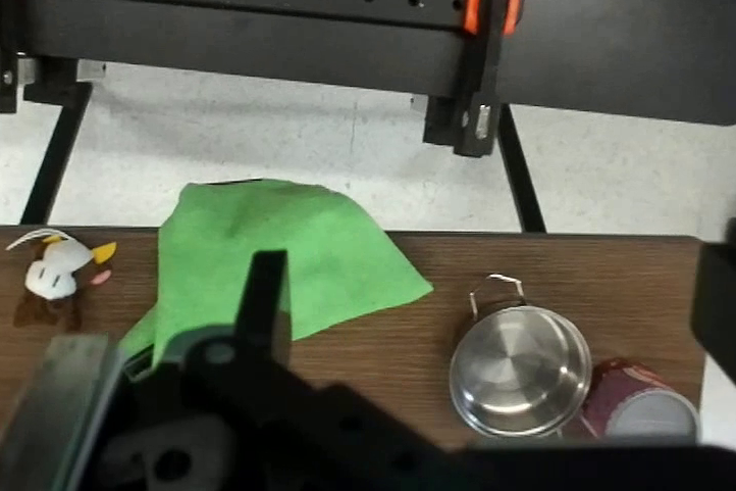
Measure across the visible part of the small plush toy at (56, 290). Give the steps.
Real size ≈ 6.1 cm
Edges: (53, 323), (62, 232)
Size in pixels = √((62 - 53)² + (323 - 232)²) = 91 px
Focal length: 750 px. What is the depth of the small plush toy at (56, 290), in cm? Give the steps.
Distance = focal length × real size / size in pixels = 750 × 6.1 / 91 = 50.3 cm
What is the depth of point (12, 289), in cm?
50.9
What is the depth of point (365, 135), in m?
1.153
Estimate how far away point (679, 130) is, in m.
1.178
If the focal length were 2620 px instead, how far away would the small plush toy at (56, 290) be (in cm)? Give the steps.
Distance = focal length × real size / size in pixels = 2620 × 6.1 / 91 = 175.6 cm
